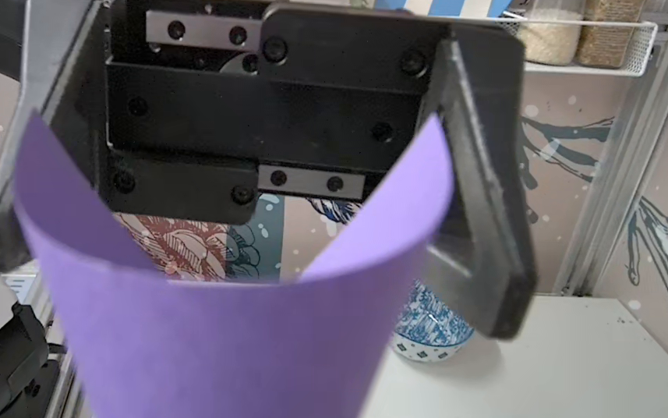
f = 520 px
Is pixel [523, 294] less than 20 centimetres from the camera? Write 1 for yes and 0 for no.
1

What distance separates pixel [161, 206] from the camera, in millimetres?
163

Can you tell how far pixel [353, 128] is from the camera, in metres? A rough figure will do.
0.16

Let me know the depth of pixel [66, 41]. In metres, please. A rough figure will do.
0.11

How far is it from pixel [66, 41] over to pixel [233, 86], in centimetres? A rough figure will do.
5

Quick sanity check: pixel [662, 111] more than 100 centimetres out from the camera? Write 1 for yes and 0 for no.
0

